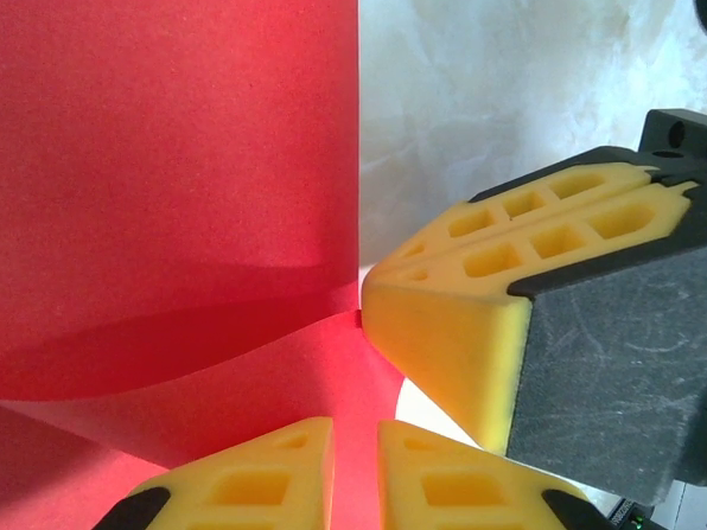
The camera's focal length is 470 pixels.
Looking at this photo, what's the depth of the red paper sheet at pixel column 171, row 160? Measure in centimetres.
8.7 centimetres.
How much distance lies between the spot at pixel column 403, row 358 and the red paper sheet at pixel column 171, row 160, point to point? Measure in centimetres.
6.0 centimetres.
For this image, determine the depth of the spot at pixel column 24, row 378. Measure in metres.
0.078 metres.
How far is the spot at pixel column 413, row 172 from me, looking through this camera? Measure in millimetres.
134 millimetres.
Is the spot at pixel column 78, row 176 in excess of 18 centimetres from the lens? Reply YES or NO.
NO.
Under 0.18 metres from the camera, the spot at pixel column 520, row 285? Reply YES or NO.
YES.
